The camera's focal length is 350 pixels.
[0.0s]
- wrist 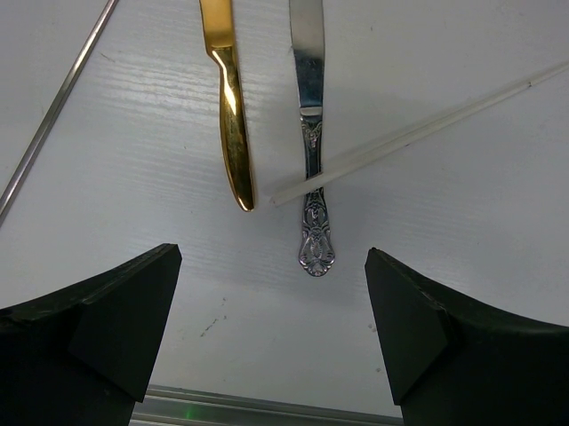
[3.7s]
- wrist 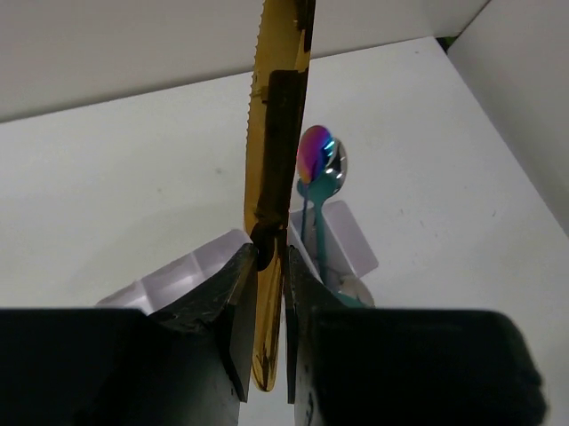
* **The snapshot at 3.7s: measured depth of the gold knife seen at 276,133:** 0.12 m
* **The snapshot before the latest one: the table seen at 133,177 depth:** 0.24 m
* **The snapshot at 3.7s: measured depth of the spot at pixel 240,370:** 0.09 m
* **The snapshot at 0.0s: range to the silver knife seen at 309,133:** 0.23 m
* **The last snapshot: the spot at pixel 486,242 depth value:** 0.55 m
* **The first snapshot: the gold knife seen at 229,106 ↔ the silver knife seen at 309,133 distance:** 0.05 m
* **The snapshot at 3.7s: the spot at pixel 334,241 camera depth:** 0.38 m
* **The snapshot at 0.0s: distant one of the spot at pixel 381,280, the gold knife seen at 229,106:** The gold knife seen at 229,106
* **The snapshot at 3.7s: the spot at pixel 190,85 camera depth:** 0.50 m
